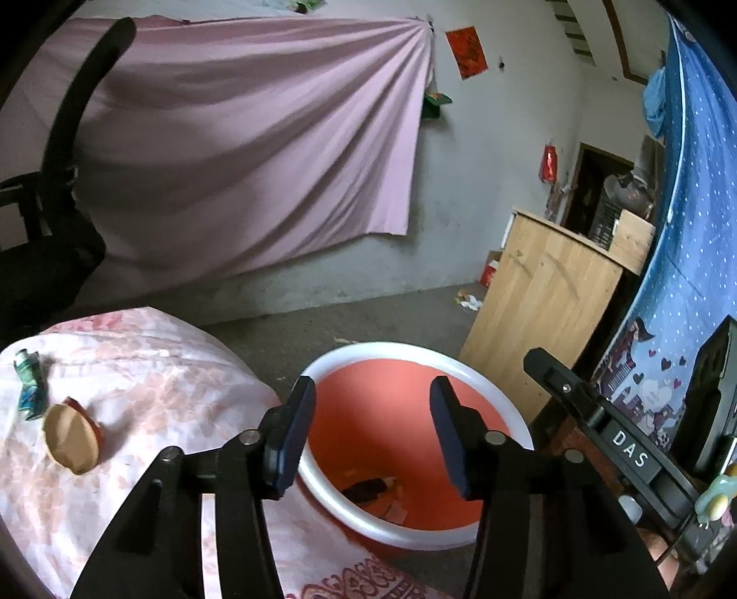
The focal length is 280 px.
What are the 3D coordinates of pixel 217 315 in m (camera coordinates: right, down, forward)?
(-0.627, 0.017, 1.046)

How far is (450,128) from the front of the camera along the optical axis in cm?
128.3

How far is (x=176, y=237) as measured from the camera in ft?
2.45

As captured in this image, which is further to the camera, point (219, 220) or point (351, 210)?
point (351, 210)

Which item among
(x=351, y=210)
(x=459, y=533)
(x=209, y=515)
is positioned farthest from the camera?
(x=351, y=210)

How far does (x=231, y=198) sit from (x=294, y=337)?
0.61 m

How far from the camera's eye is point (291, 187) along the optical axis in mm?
925

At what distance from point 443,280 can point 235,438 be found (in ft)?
6.54

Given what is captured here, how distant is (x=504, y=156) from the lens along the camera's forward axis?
1707 mm

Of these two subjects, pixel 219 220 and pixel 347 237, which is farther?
pixel 347 237

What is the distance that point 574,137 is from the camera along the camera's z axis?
244.0 centimetres

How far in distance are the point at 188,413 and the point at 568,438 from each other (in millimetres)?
756

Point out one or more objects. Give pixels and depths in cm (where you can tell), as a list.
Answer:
- cloth-covered table (152,369): 19.0 cm
- crumpled green-blue wrapper (29,385)
- flattened brown paper cup (72,438)
- blue patterned curtain (682,258)

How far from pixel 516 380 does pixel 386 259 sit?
917 millimetres

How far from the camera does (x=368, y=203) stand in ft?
3.93

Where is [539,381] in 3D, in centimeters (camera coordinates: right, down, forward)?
(10.3, 4.3, 14.7)

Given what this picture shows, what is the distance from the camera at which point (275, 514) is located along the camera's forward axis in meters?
0.14

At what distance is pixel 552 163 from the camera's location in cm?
211.0
